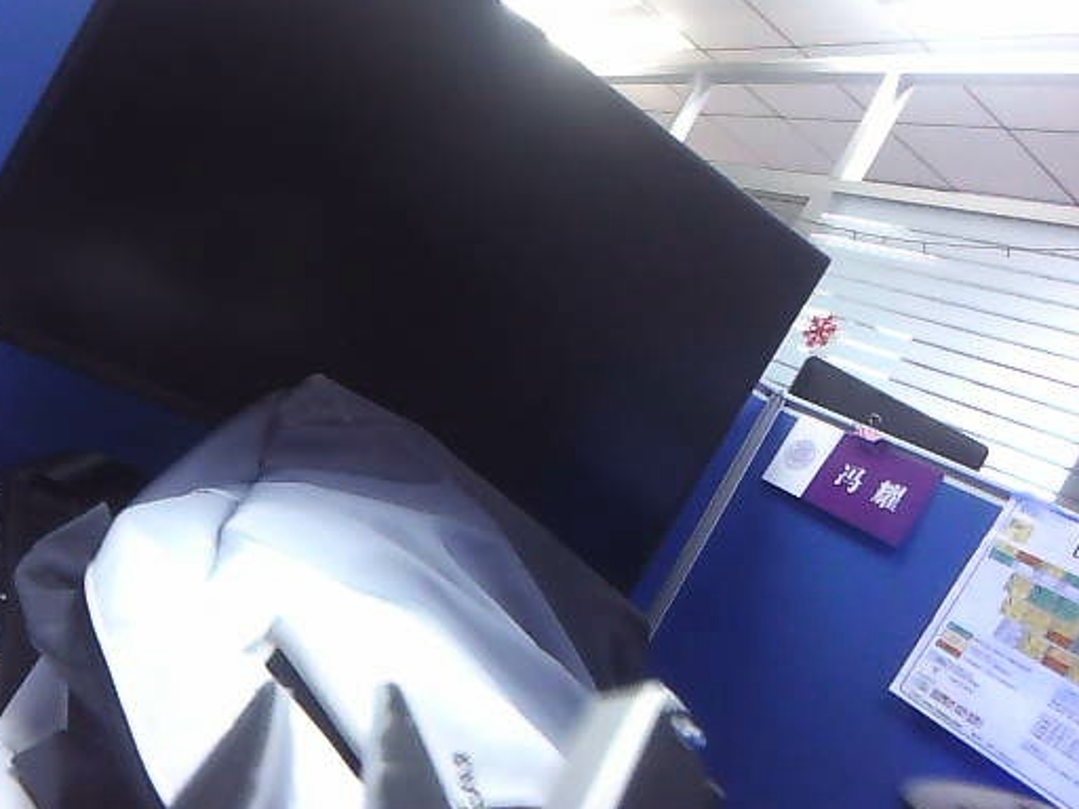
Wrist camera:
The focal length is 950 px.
the purple sign real width = 10.7 centimetres.
viewer distance to the purple sign = 97.1 centimetres.
